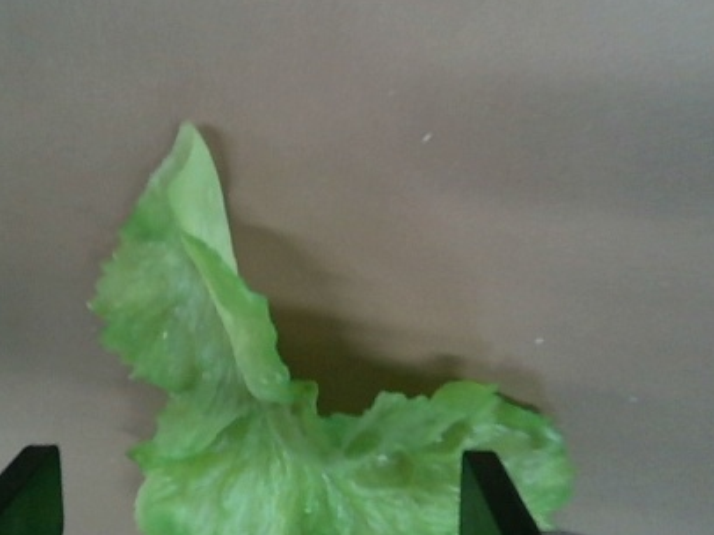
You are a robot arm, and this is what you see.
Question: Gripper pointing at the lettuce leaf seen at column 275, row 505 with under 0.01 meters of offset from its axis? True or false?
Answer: false

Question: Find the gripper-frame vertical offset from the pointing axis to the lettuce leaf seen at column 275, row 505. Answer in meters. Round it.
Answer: down 0.03

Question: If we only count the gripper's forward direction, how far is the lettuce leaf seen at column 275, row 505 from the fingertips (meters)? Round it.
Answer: 0.03

